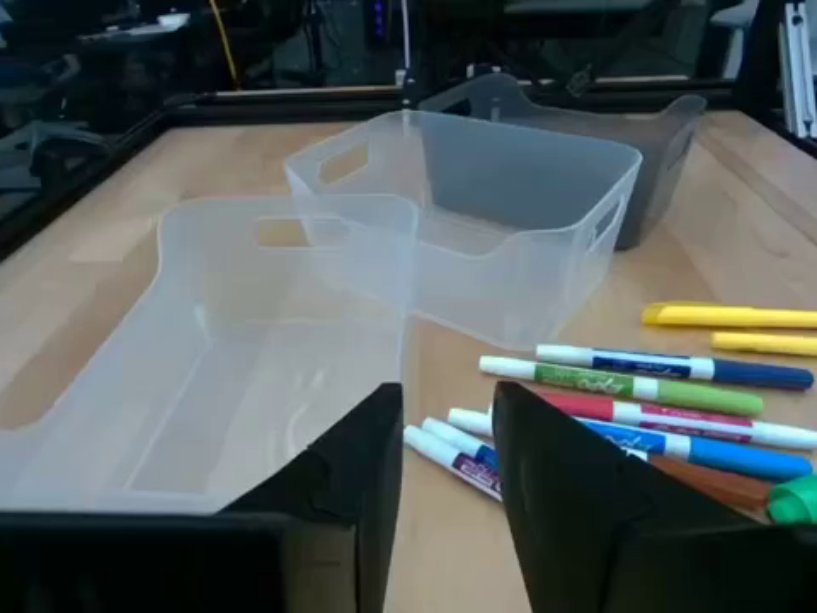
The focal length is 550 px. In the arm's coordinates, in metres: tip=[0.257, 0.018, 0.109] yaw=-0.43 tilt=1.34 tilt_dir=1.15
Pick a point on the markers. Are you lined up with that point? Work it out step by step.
Markers: pixel (651, 401)
Going straight down, the gripper lands: below the image
Offset right in the image ≈ 0.113 m
Offset up in the image ≈ 0.129 m
Image right, in the arm's axes = (cos(yaw), sin(yaw)) = (cos(-0.43), sin(-0.43)) = (0.909, -0.417)
Image up, in the arm's axes = (-sin(yaw), cos(yaw)) = (0.417, 0.909)
Move = offset right * image right + offset up * image up = 0.113 * (0.909, -0.417) + 0.129 * (0.417, 0.909) = (0.157, 0.070) m
Goal = tip + move = (0.257, 0.018) + (0.157, 0.070) = (0.414, 0.088) m
Length of the move = sqrt(0.157^2 + 0.070^2) = 0.172 m
Lined up (within 0.02 m)? 0.172 >= 0.02, so no
